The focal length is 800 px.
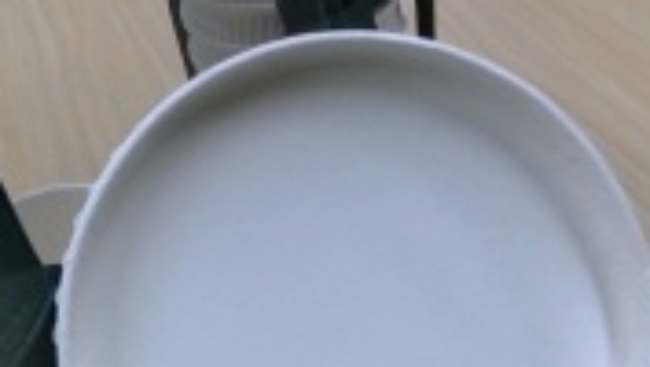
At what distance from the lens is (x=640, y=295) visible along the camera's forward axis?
3.19 inches

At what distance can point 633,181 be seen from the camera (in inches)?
14.36

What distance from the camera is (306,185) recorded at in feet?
0.272

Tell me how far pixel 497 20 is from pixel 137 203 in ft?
1.369

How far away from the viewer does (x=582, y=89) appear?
41.6 cm

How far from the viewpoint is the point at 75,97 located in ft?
1.544

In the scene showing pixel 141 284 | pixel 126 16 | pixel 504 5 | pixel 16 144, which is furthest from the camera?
pixel 126 16

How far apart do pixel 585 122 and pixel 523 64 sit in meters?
0.056

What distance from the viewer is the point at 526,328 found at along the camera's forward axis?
0.083 meters

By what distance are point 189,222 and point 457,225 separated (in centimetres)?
2.8

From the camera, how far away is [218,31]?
263 millimetres

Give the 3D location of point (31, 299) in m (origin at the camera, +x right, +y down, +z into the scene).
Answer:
(-0.033, 0.013, 0.087)

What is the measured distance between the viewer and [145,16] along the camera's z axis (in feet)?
1.728

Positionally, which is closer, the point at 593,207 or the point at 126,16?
the point at 593,207

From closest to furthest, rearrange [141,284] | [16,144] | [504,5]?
[141,284] → [16,144] → [504,5]

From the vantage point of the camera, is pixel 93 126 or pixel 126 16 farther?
pixel 126 16

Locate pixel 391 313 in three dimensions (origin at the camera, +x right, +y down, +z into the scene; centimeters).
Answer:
(0.7, 1.3, 8.2)

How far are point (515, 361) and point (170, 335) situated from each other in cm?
3.5

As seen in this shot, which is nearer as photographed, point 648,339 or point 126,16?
point 648,339

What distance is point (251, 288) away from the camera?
0.265 ft

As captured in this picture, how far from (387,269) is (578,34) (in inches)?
15.68

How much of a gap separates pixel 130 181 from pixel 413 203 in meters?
0.029

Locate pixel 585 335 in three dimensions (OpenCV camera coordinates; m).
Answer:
(0.026, 0.016, 0.082)
